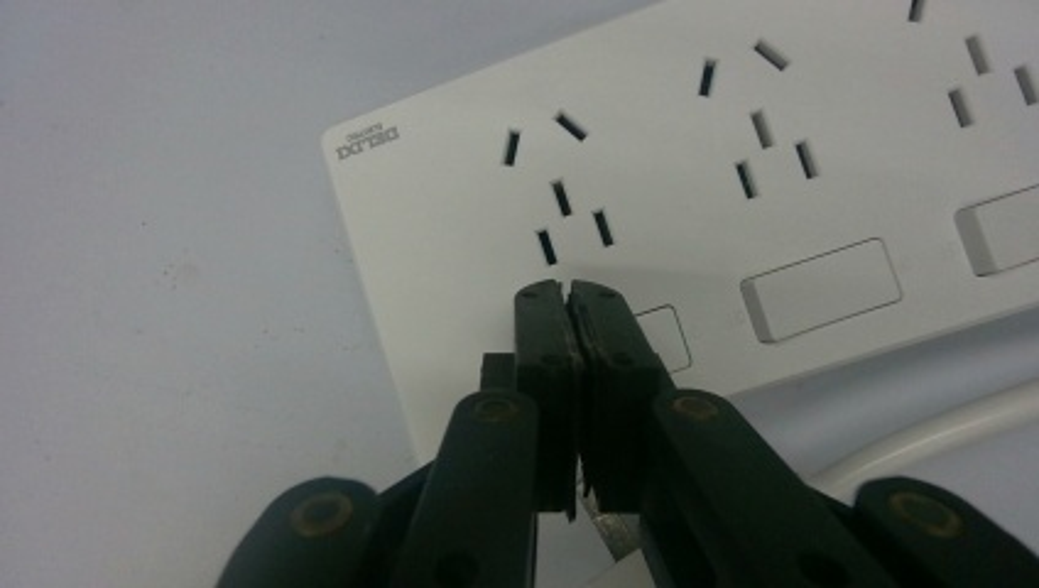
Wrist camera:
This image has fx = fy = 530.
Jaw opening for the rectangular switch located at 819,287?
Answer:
13 mm
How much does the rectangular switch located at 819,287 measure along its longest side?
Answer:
29 mm
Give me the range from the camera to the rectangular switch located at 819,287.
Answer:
107 mm
